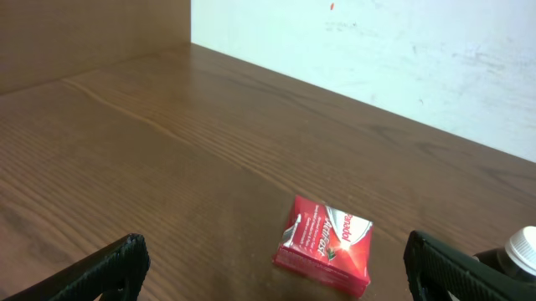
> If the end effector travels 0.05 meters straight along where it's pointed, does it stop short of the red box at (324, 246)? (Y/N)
Y
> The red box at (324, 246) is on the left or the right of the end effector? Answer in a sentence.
The lateral correction needed for the red box at (324, 246) is to the right.
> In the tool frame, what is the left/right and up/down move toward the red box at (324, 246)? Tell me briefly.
Move the gripper 0.050 meters right and 0.115 meters down.
